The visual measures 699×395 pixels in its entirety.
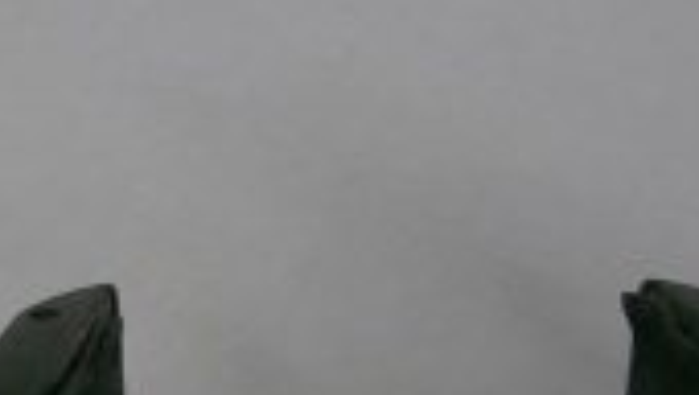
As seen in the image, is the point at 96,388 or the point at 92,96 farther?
the point at 92,96

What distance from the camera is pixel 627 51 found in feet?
0.63

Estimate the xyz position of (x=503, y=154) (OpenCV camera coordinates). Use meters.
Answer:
(0.030, -0.008, 0.178)

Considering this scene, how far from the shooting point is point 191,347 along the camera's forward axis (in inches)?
6.16

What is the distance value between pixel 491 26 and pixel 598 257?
0.06 metres

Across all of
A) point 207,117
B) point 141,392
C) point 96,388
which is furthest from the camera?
point 207,117

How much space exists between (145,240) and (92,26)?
54 mm

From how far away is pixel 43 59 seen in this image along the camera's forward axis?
7.43 inches

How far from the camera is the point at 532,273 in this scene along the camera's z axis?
0.541ft

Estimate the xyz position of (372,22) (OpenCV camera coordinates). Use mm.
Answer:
(4, -37, 195)

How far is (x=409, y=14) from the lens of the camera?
0.642ft

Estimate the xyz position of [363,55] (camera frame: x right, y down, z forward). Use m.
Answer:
(0.003, -0.029, 0.190)

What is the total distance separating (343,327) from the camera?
0.521ft

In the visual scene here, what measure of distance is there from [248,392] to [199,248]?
0.03 metres

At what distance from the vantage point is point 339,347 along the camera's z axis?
0.515 feet

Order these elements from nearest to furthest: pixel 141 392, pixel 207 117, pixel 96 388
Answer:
pixel 96 388, pixel 141 392, pixel 207 117

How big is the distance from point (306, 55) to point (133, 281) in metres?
0.06

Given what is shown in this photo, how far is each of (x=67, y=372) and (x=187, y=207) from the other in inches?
3.70

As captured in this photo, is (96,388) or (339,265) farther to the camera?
(339,265)

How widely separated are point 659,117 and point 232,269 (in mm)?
90

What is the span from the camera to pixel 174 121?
18.1 centimetres

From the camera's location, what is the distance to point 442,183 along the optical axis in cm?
17.4

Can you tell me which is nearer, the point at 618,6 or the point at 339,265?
the point at 339,265
